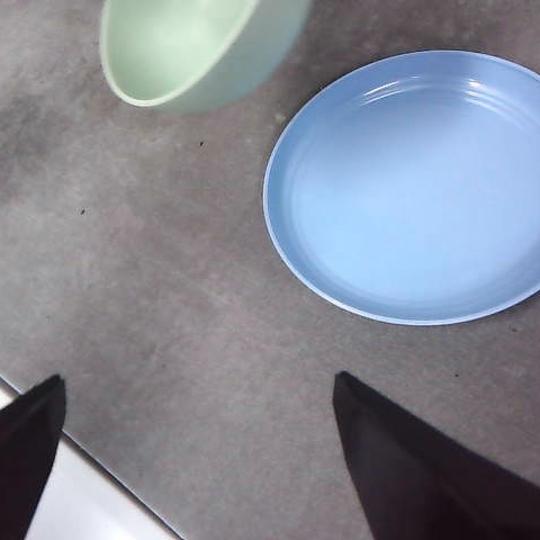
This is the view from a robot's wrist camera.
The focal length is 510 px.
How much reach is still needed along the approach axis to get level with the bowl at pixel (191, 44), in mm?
298 mm.
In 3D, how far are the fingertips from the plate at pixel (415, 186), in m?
0.286 m.
